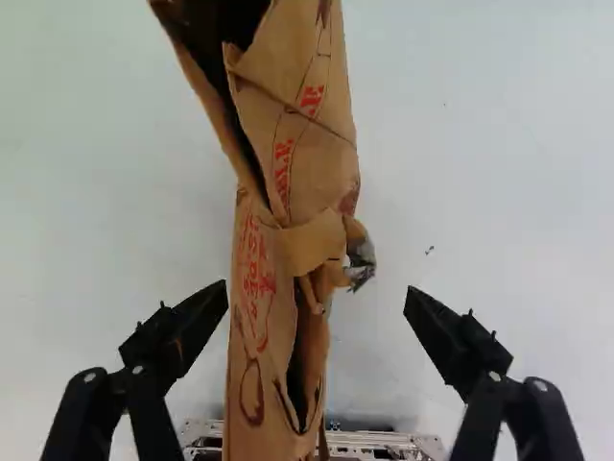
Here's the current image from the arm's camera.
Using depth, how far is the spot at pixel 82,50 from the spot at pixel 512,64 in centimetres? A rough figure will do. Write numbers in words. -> Sixty-nine centimetres
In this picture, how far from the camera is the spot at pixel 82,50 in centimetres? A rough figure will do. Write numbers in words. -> Thirty-five centimetres
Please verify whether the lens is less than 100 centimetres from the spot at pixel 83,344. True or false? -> True
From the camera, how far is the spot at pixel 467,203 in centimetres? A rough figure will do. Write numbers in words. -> Forty-one centimetres
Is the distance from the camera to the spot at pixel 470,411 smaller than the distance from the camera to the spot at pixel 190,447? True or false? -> True
